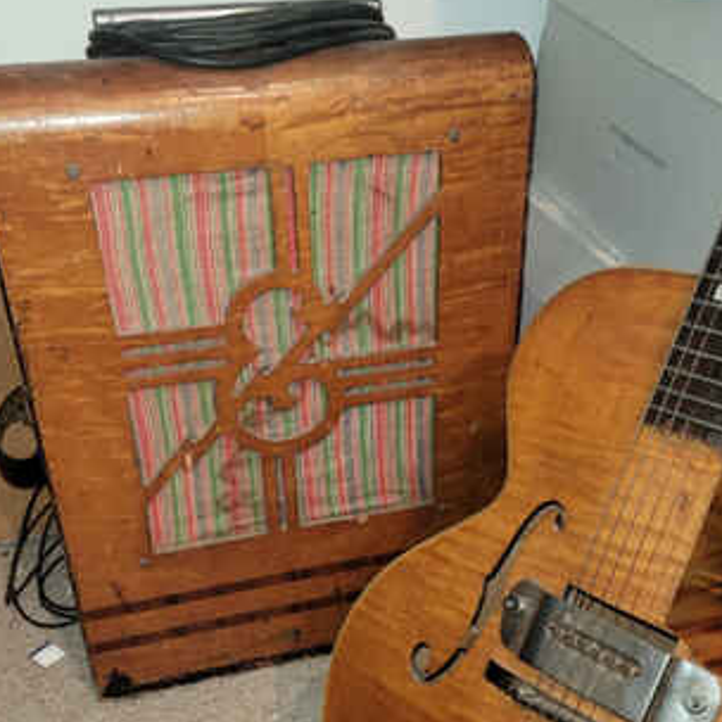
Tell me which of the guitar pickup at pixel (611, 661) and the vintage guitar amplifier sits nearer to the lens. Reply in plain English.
The guitar pickup is closest.
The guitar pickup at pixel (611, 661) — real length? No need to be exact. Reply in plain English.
Looks like 130 mm.
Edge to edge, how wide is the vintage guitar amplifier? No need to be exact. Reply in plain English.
I'd estimate 338 mm.
